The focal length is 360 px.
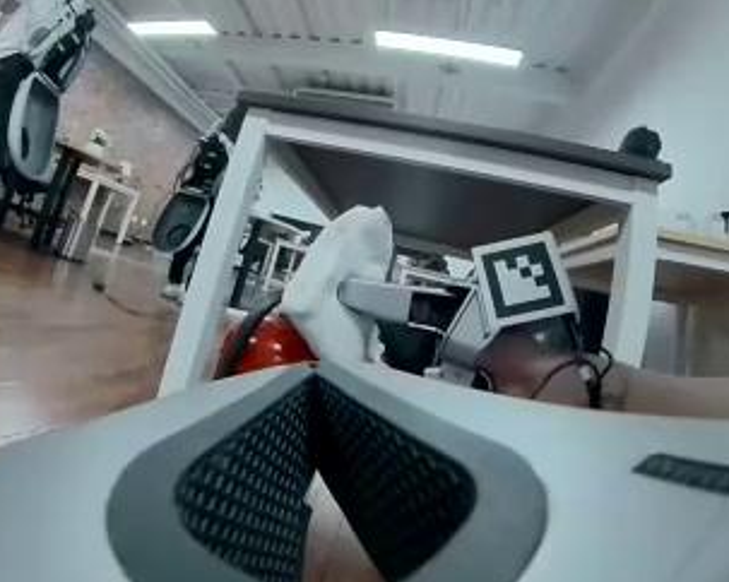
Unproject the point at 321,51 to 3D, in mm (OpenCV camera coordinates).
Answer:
(-451, -2726, 3527)

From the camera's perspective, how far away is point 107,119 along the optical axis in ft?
12.384

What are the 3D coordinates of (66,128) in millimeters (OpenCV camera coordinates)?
(-3630, -1756, 3210)

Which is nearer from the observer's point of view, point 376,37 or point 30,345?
point 30,345

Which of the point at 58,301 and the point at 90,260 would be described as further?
the point at 90,260

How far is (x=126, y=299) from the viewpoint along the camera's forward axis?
5.983 feet

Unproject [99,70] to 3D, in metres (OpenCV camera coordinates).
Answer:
(-3.432, -2.657, 3.321)

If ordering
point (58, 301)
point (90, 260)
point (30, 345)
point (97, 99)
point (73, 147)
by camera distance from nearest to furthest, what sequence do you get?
point (30, 345), point (58, 301), point (73, 147), point (90, 260), point (97, 99)

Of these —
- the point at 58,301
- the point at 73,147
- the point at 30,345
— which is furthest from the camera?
the point at 73,147

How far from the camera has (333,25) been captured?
3.207 meters

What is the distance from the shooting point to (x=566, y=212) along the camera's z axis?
30.65 inches

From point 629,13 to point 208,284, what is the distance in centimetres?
363.1

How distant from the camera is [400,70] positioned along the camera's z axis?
11.421 feet

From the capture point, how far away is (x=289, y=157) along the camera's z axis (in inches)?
32.69

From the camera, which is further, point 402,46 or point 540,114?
point 540,114

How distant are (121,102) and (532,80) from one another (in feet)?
17.526

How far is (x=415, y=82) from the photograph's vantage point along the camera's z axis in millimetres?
3987

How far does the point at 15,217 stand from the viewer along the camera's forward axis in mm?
2598

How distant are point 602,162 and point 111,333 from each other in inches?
62.37

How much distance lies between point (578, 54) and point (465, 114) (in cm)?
183.9

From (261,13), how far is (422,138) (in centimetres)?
396.1

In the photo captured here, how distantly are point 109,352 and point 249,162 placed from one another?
903 millimetres

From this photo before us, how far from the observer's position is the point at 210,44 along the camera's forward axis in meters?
3.646
